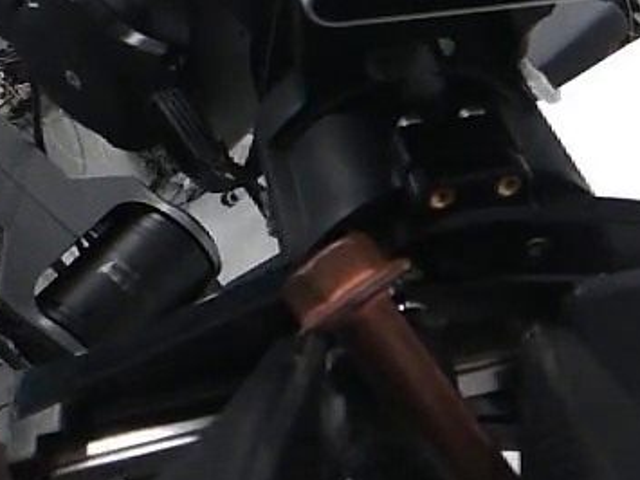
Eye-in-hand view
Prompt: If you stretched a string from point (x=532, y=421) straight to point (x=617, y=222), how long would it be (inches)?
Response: roughly 1.4 in

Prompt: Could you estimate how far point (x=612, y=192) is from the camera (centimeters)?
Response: roughly 52.1 cm

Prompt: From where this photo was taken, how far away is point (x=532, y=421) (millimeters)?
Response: roughly 115 mm

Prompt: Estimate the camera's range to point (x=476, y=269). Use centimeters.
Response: roughly 13.8 cm

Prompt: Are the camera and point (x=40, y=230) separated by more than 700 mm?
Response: no

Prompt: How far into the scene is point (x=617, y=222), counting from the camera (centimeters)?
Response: roughly 13.2 cm

